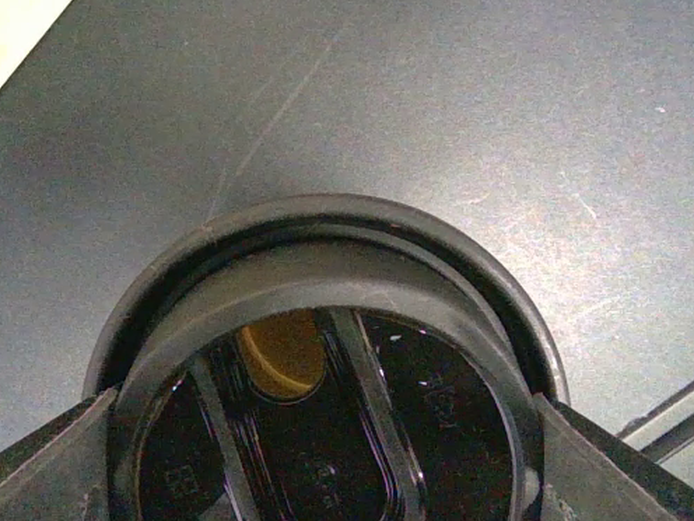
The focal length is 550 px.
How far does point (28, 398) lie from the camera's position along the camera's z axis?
21.0 cm

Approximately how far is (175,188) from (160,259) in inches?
4.40

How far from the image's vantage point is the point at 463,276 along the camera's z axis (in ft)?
0.342

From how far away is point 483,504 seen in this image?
94 millimetres

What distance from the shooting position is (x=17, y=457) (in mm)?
69

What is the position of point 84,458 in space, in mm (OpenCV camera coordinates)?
(-39, 29, 80)

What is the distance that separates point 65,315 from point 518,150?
18.6 centimetres

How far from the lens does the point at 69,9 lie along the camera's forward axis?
19.0 centimetres

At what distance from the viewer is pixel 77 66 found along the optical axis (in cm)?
19.3

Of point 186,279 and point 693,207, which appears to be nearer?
point 186,279

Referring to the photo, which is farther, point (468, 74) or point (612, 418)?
point (612, 418)

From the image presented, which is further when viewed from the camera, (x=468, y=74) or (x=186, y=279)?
(x=468, y=74)

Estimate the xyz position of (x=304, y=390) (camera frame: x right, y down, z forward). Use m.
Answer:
(-0.008, 0.023, 0.097)

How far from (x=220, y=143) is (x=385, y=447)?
142mm

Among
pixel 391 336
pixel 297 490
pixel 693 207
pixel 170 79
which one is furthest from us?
pixel 693 207

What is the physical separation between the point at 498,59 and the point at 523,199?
0.054 meters

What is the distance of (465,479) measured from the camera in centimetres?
9.4

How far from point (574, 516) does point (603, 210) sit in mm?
163

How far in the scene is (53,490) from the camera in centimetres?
7.1

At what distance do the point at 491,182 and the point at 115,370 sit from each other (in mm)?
158

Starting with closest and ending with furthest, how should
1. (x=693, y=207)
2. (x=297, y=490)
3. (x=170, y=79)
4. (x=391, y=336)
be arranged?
(x=297, y=490) → (x=391, y=336) → (x=170, y=79) → (x=693, y=207)

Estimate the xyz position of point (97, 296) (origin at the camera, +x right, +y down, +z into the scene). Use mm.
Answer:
(-96, 14, 206)

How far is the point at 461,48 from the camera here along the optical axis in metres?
0.205
